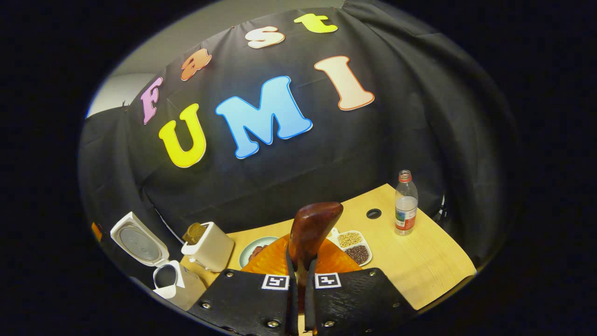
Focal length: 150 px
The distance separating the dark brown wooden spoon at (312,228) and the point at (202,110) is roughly 0.72 meters.
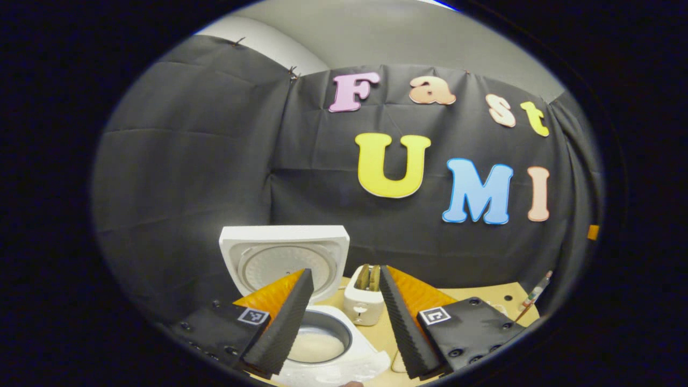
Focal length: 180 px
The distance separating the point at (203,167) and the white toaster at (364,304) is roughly 0.95 meters.
